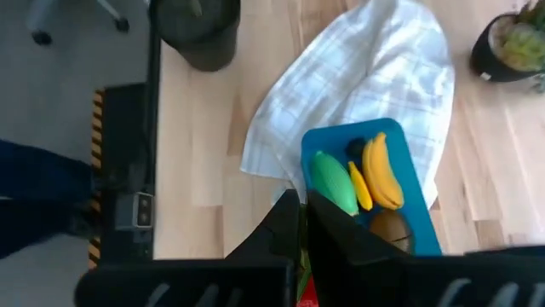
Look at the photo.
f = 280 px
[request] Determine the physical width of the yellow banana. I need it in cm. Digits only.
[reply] 3.6
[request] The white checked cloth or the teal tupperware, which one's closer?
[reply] teal tupperware
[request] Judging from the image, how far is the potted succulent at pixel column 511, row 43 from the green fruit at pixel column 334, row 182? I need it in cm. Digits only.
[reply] 32.0
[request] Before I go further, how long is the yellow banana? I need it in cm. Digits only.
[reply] 8.9
